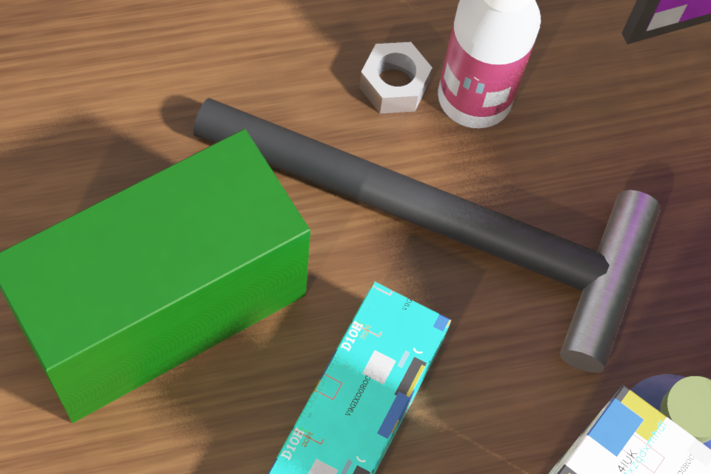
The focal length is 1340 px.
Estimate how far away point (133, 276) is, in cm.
68.1
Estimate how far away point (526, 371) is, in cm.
77.8
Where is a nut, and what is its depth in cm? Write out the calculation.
Pixel: (401, 61)
Endpoints: (378, 110), (412, 43)
Size in pixels = √((412 − 378)² + (110 − 43)²) = 75 px
Real size ≈ 4.7 cm
Distance = focal length × real size ÷ size in pixels = 1340 × 4.7 ÷ 75 = 84.0 cm
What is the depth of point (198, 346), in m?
0.757
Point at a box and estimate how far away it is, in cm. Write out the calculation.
Pixel: (157, 273)
Endpoints: (28, 342), (290, 199)
Size in pixels = √((290 − 28)² + (342 − 199)²) = 298 px
Real size ≈ 15.2 cm
Distance = focal length × real size ÷ size in pixels = 1340 × 15.2 ÷ 298 = 68.3 cm
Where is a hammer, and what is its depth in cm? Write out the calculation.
Pixel: (472, 224)
Endpoints: (194, 135), (632, 288)
Size in pixels = √((632 − 194)² + (288 − 135)²) = 464 px
Real size ≈ 27.7 cm
Distance = focal length × real size ÷ size in pixels = 1340 × 27.7 ÷ 464 = 80.0 cm
